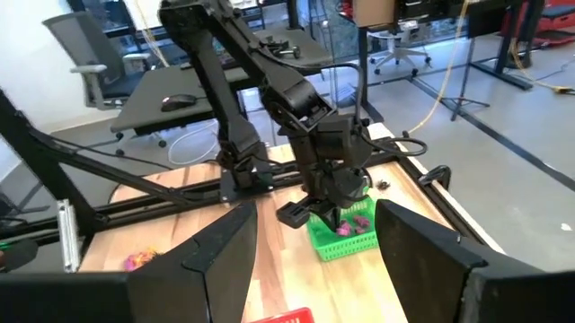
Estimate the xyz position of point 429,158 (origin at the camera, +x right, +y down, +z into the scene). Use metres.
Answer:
(0.954, -0.019, 2.021)

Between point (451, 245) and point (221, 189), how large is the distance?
64.5 centimetres

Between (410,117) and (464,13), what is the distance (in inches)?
32.93

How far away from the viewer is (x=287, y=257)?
1.750 feet

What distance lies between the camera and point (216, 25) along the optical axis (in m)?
0.441

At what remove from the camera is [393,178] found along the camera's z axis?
660 millimetres

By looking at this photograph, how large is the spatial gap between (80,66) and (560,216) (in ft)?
10.674

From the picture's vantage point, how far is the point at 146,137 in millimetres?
2810

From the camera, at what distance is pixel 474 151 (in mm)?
2011

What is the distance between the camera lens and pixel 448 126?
2.306m

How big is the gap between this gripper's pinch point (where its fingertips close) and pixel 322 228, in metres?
0.479

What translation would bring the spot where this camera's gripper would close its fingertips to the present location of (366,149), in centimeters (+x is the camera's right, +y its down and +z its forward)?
(9.9, -3.6, 32.9)

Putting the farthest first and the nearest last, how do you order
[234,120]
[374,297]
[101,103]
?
[101,103] > [234,120] > [374,297]

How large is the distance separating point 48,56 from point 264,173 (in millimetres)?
3168

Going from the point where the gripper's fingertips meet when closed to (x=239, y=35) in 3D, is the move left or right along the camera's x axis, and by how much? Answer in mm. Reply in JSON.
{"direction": "left", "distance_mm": 93}

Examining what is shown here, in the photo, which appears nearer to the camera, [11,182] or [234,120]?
[234,120]

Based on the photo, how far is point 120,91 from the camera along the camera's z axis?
2.423 meters

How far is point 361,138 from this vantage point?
0.428 metres

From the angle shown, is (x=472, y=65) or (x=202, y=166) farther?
(x=472, y=65)

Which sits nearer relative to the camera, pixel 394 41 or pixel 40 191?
pixel 40 191

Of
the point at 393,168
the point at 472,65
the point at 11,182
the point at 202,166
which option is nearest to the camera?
the point at 393,168

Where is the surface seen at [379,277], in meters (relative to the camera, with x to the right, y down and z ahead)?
(0.142, 0.191, 0.474)

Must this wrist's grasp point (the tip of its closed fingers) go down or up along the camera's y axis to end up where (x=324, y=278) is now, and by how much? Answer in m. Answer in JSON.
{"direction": "down", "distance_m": 0.179}

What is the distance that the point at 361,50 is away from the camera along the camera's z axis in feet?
8.059

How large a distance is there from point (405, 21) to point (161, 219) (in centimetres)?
207.2

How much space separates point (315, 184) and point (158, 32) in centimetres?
296.0

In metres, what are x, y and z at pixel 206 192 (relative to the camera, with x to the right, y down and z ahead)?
(-0.209, 0.075, 0.698)
